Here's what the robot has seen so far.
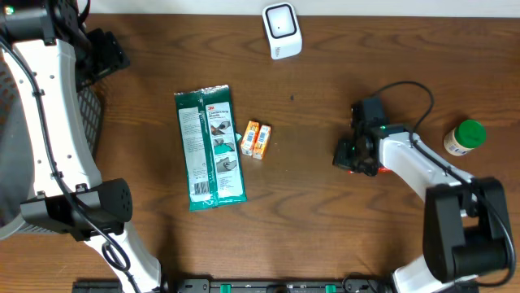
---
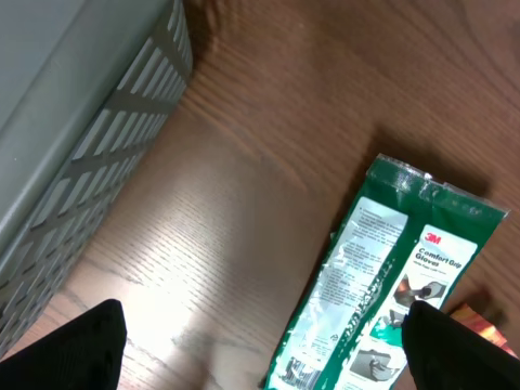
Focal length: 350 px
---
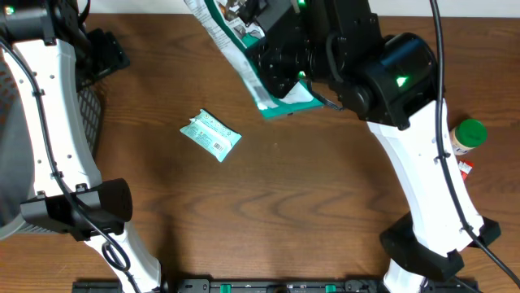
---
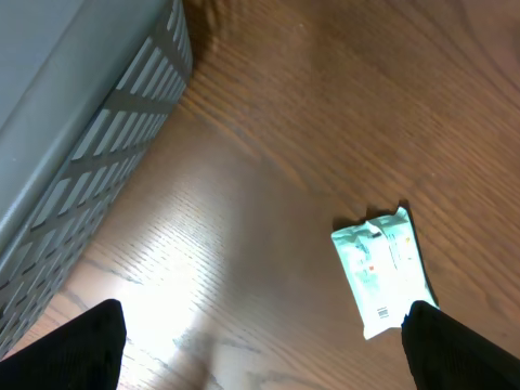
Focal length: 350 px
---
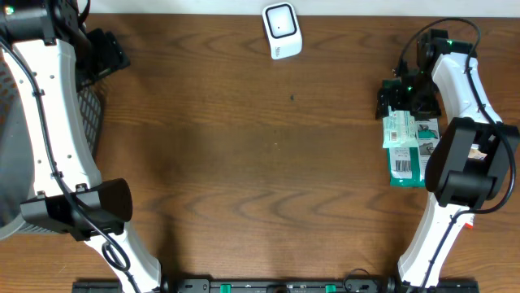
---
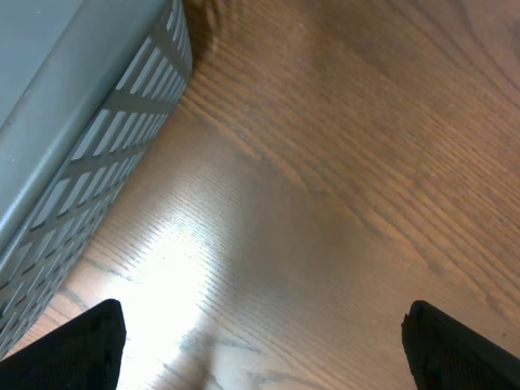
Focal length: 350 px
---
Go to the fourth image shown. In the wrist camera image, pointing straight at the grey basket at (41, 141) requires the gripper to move up.
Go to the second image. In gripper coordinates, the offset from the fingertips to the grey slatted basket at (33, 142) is 90 mm to the left, 30 mm up and 62 mm forward.
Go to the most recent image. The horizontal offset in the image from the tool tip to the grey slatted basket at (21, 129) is 74 mm to the left.
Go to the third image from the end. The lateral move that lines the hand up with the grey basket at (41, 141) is 69 mm to the left.
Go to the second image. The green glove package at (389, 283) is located 294 mm from the end effector's fingertips.
